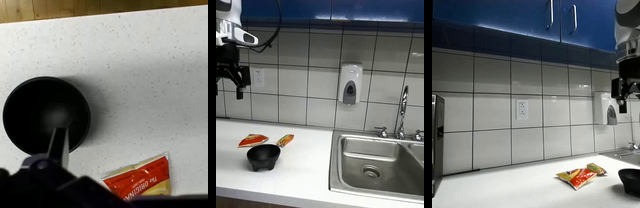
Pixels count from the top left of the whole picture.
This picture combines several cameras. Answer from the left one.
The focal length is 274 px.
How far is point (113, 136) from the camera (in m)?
0.465
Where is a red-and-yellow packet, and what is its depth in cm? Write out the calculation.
Location: (142, 176)
Opposite edges: (102, 180), (169, 173)
Apparent span = √((169 − 102)² + (180 − 173)²) = 67 px
Physical span ≈ 11.7 cm
Depth = focal length × physical span / apparent span = 274 × 11.7 / 67 = 47.8 cm
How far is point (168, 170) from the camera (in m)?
0.471
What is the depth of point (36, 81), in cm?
37.0
